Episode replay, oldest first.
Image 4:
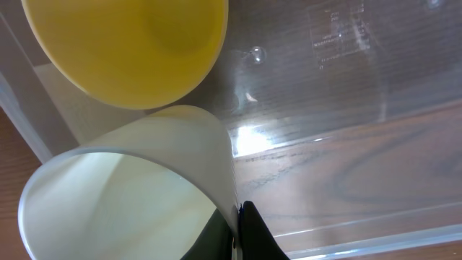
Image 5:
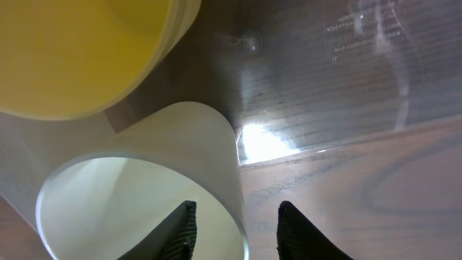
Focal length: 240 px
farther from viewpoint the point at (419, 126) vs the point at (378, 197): The point at (378, 197)
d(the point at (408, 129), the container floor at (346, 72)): 5.9 cm
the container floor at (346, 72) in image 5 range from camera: 13.5 cm
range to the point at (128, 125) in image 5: 15.7 cm
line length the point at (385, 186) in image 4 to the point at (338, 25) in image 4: 15.3 cm
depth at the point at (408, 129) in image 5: 15.0 cm
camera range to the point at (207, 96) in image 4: 18.6 cm
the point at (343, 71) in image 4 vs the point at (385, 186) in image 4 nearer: The point at (343, 71) in image 4
